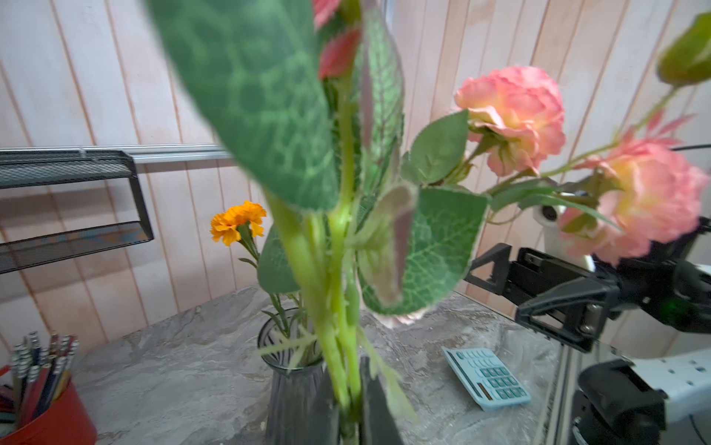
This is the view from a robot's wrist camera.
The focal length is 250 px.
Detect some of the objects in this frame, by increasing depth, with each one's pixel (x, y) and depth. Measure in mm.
- orange flower: [224, 226], 301 mm
- light blue calculator: [487, 380], 477 mm

